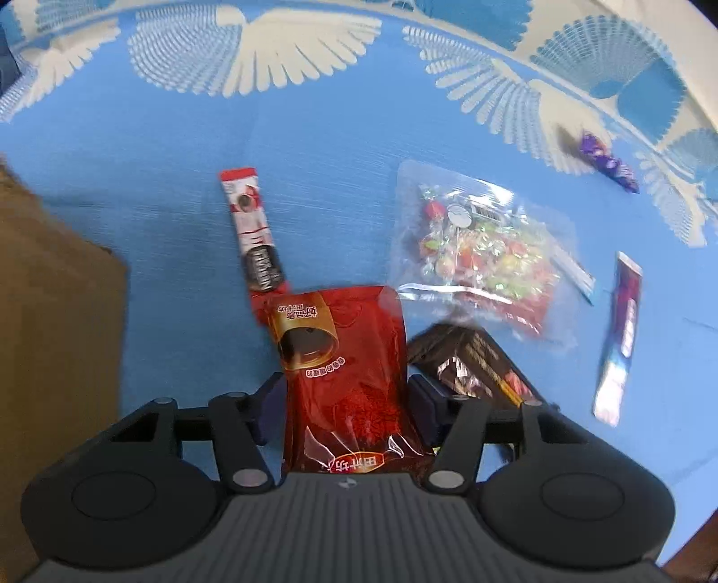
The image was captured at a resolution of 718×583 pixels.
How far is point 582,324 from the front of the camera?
0.225 meters

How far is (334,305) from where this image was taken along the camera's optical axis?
148mm

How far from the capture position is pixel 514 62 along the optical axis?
10.87 inches

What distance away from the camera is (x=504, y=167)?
0.795ft

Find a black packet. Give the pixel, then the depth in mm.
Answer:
(476, 368), 198 mm

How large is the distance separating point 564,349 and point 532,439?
0.625 ft

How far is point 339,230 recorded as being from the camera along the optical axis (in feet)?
0.690

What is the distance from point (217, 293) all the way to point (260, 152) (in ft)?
0.344

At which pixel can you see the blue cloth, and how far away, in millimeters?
(134, 189), 189 millimeters

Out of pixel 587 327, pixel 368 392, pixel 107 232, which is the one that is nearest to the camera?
pixel 368 392

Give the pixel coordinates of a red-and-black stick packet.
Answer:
[253, 233]

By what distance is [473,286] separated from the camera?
0.212 m

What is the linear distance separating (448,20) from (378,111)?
0.168 meters

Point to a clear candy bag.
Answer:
(485, 251)

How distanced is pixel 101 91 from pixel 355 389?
0.318 meters

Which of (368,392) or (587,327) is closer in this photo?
(368,392)

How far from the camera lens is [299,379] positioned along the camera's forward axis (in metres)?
0.133

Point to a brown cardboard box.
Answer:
(49, 341)

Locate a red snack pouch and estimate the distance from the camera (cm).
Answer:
(340, 359), 13.7 cm

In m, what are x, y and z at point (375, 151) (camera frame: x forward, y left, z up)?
(0.227, -0.018, 0.107)

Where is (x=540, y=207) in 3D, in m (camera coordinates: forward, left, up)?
(0.240, -0.159, 0.077)

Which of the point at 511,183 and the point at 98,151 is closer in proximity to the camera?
the point at 98,151

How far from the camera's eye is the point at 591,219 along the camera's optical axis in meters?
0.250
